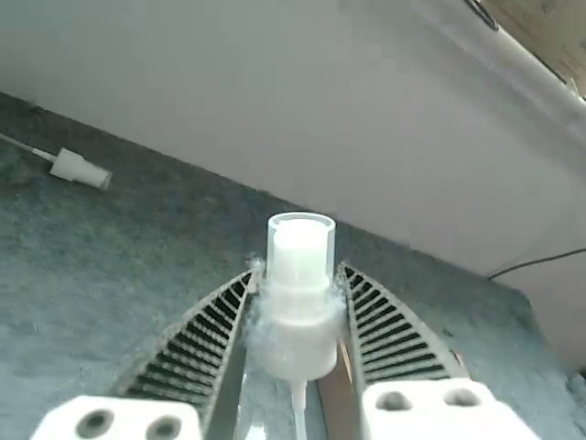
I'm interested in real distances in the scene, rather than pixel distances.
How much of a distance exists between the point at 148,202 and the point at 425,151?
0.298 metres

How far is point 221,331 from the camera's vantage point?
10.6 cm

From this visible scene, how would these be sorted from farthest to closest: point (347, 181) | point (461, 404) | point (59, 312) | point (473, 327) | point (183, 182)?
point (473, 327), point (347, 181), point (183, 182), point (59, 312), point (461, 404)

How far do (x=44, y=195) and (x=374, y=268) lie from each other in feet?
1.164

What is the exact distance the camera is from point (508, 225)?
1.894 feet

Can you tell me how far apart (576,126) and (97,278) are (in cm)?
51.6

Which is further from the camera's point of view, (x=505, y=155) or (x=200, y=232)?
(x=505, y=155)

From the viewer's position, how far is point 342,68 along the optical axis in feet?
1.243

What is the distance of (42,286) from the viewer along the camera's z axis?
270 mm

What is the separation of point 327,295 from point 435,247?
51.0 cm

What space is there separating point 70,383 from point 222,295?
179 millimetres

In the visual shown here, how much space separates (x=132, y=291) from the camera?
30.4cm

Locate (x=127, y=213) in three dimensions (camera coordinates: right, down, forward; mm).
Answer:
(-140, -5, 350)

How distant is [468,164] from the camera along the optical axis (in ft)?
1.594

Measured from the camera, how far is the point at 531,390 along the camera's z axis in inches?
20.64

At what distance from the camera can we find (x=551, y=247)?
63.1cm

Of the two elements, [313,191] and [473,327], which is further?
[473,327]

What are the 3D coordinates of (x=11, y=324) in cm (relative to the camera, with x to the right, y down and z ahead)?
(-16.7, 6.3, 24.5)

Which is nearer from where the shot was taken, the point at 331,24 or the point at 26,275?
the point at 26,275

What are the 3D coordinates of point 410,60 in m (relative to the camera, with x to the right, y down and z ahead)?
(0.109, -0.146, 0.385)

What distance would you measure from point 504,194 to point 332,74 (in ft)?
0.971

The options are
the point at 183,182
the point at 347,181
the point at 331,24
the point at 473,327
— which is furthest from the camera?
the point at 473,327

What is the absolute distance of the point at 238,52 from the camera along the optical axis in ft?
1.163
